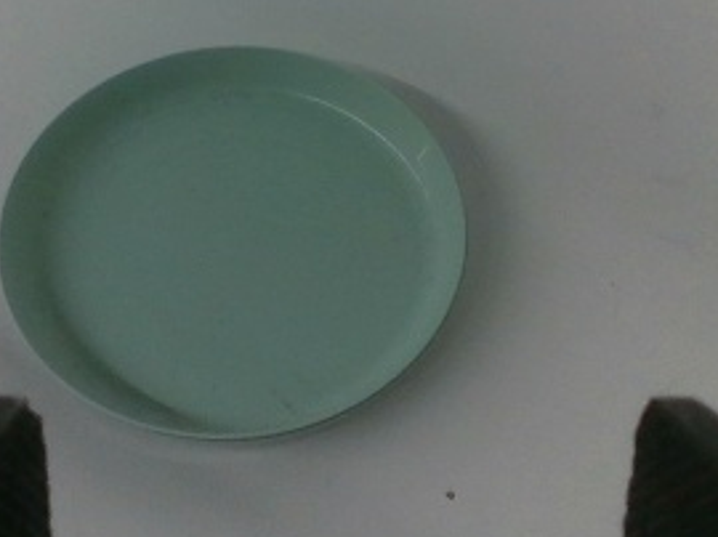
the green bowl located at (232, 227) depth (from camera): 0.494 m.
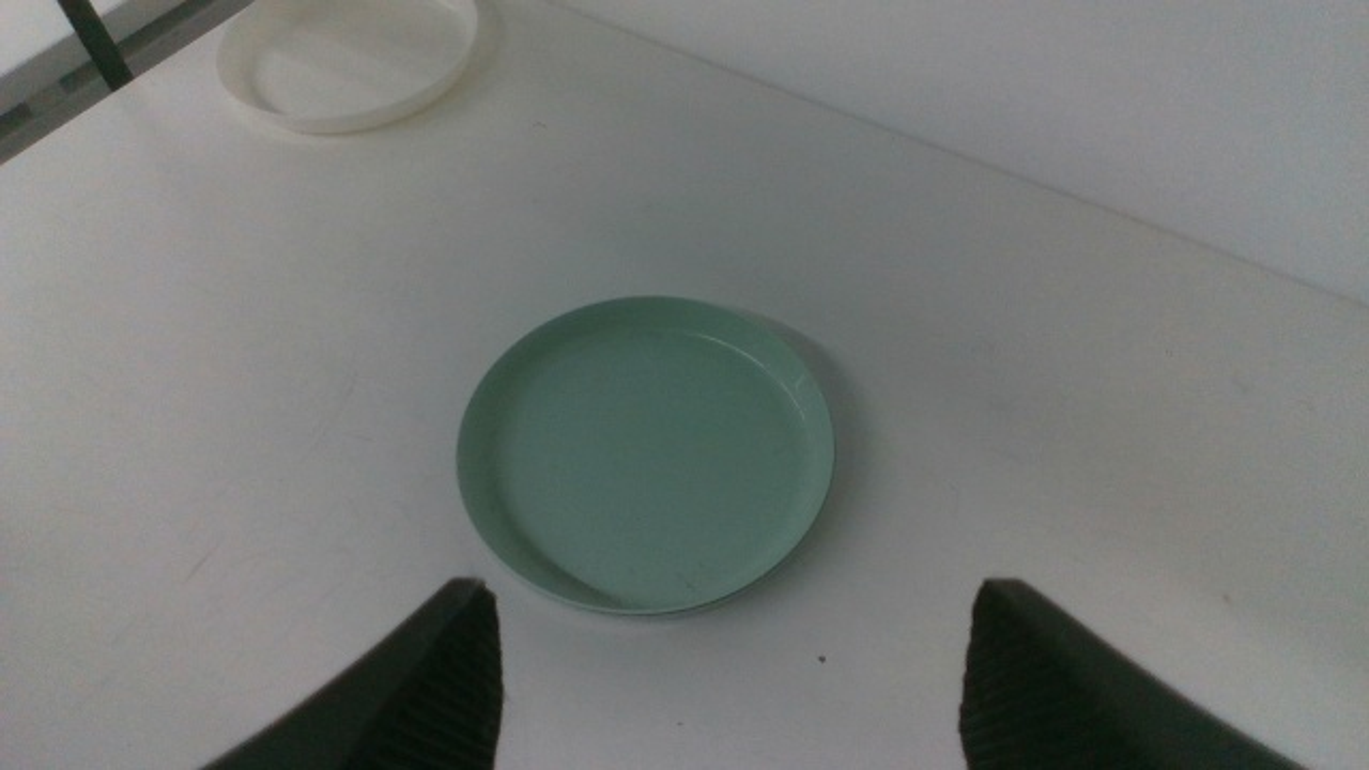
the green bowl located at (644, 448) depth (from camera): 0.490 m.
